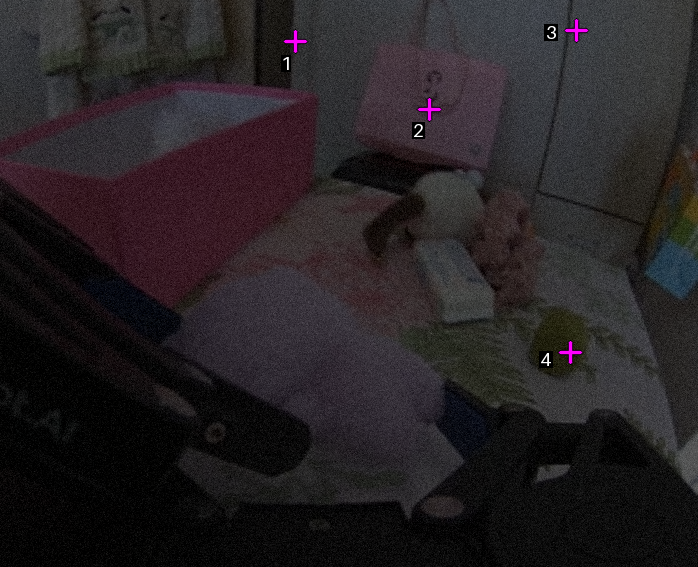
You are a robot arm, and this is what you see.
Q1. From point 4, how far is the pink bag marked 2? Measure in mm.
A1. 768 mm

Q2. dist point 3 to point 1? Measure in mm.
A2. 730 mm

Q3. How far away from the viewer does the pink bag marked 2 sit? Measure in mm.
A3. 876 mm

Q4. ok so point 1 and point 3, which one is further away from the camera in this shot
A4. point 1

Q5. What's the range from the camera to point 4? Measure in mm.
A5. 244 mm

